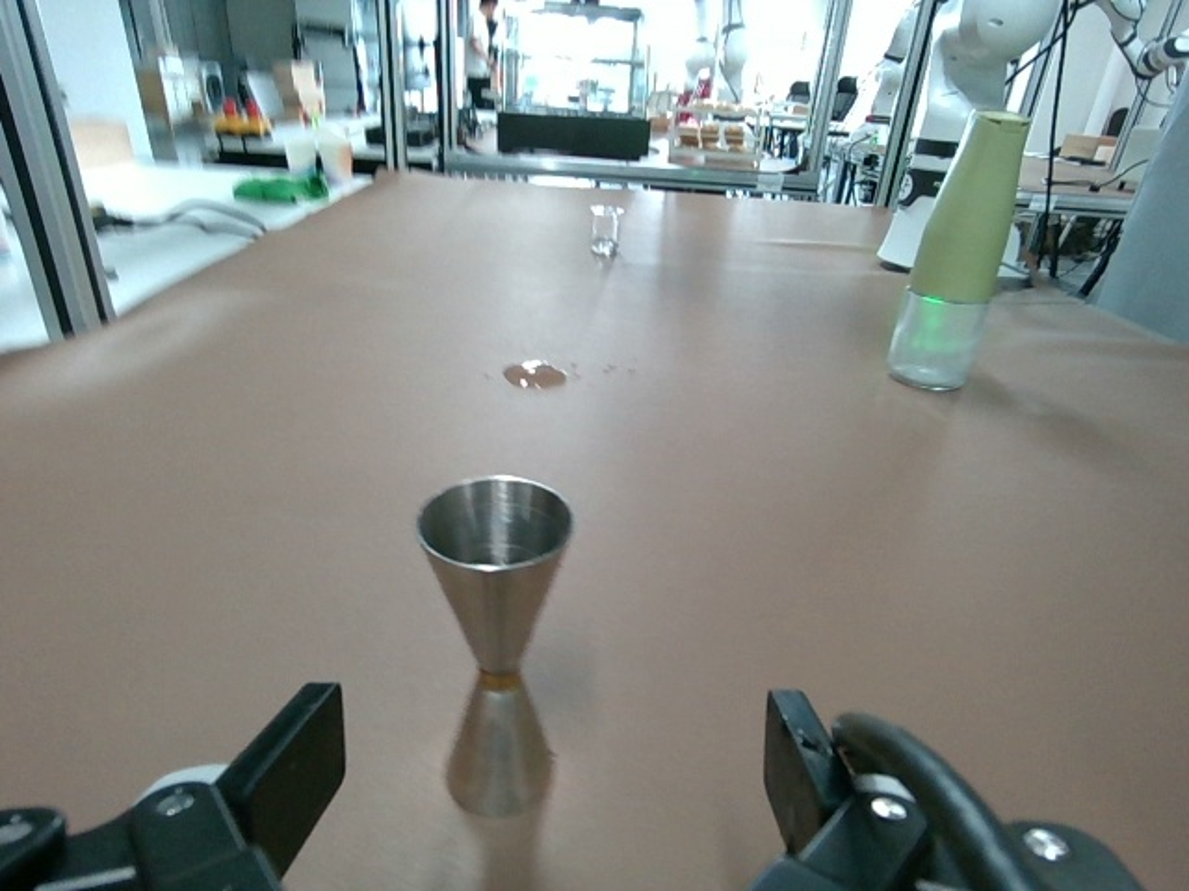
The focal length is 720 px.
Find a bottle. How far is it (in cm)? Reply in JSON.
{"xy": [959, 255], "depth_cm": 61.2}
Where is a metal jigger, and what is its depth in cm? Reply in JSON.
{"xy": [493, 533], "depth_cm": 23.7}
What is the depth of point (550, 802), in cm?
26.5
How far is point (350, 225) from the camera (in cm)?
114.7
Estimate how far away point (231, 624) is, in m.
0.334
